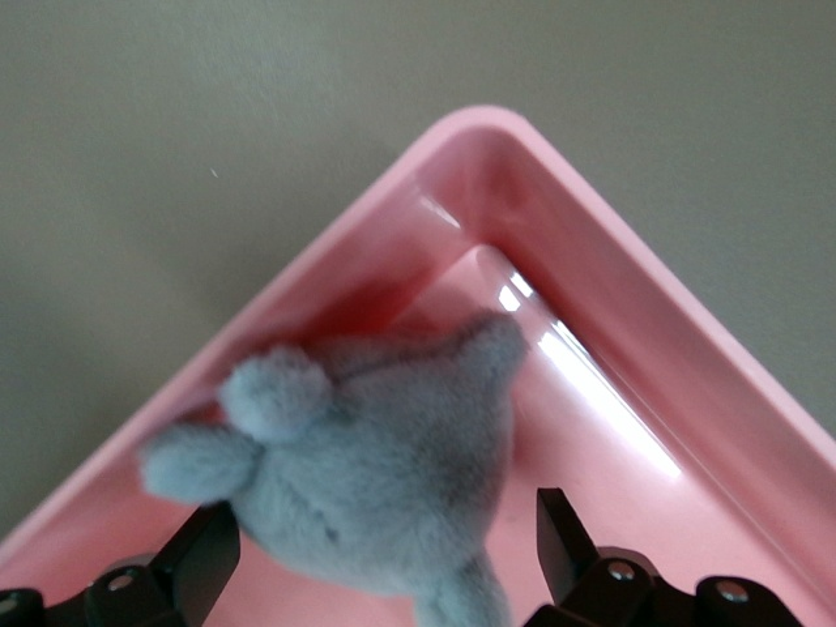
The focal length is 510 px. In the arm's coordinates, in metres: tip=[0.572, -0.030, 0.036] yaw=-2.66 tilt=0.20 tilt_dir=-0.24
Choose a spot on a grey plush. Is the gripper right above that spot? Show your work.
Grey plush: at (372, 478)
Spot straight below the gripper: (387, 499)
Error right in the image ≈ 0.003 m
Error up in the image ≈ 0.017 m
Image right, in the arm's axes = (cos(yaw), sin(yaw)) = (cos(-2.66), sin(-2.66)) = (-0.886, -0.463)
Image up, in the arm's axes = (-sin(yaw), cos(yaw)) = (0.463, -0.886)
Move = error right × image right + error up × image up = 0.003 × (-0.886, -0.463) + 0.017 × (0.463, -0.886) = (0.005, -0.016) m
Goal = tip + move = (0.572, -0.030) + (0.005, -0.016) = (0.577, -0.046) m
Length of the move = √(0.005² + (-0.016)²) = 0.017 m
Lined up (within 0.02 m)? 0.017 < 0.02, so yes
